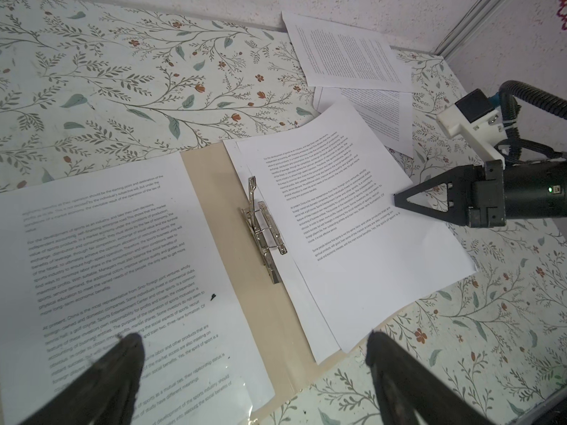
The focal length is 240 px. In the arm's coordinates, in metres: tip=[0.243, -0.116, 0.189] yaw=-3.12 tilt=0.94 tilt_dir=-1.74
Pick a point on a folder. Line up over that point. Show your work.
Folder: pixel (226, 236)
Spot straight below the gripper: (214, 339)
Error right in the image ~ 0.008 m
Error up in the image ~ 0.109 m
Image right, in the arm's axes = (cos(yaw), sin(yaw)) = (cos(-3.12), sin(-3.12)) = (-1.000, -0.022)
Image up, in the arm's axes = (-sin(yaw), cos(yaw)) = (0.022, -1.000)
Move = error right * image right + error up * image up = 0.008 * (-1.000, -0.022) + 0.109 * (0.022, -1.000) = (-0.006, -0.109) m
New position = tip + move = (0.243, -0.116) + (-0.006, -0.109) = (0.237, -0.225) m
Length of the move = sqrt((-0.006)**2 + (-0.109)**2) = 0.109 m
Lined up before the move (within 0.02 m)? 0.109 >= 0.02, so no
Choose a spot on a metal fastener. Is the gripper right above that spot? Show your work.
Metal fastener: pixel (263, 227)
Spot straight below the gripper: (214, 339)
Error right in the image ~ 0.054 m
Error up in the image ~ 0.121 m
Image right, in the arm's axes = (cos(yaw), sin(yaw)) = (cos(-3.12), sin(-3.12)) = (-1.000, -0.022)
Image up, in the arm's axes = (-sin(yaw), cos(yaw)) = (0.022, -1.000)
Move = error right * image right + error up * image up = 0.054 * (-1.000, -0.022) + 0.121 * (0.022, -1.000) = (-0.051, -0.122) m
New position = tip + move = (0.243, -0.116) + (-0.051, -0.122) = (0.192, -0.238) m
Length of the move = sqrt((-0.051)**2 + (-0.122)**2) = 0.132 m
Lined up (within 0.02 m)? 0.132 >= 0.02, so no
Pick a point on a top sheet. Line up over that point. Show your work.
Top sheet: pixel (344, 227)
Spot straight below the gripper: (214, 339)
Error right in the image ~ 0.183 m
Error up in the image ~ 0.135 m
Image right, in the arm's axes = (cos(yaw), sin(yaw)) = (cos(-3.12), sin(-3.12)) = (-1.000, -0.022)
Image up, in the arm's axes = (-sin(yaw), cos(yaw)) = (0.022, -1.000)
Move = error right * image right + error up * image up = 0.183 * (-1.000, -0.022) + 0.135 * (0.022, -1.000) = (-0.180, -0.139) m
New position = tip + move = (0.243, -0.116) + (-0.180, -0.139) = (0.063, -0.255) m
Length of the move = sqrt((-0.180)**2 + (-0.139)**2) = 0.227 m
Lined up before the move (within 0.02 m)? 0.227 >= 0.02, so no
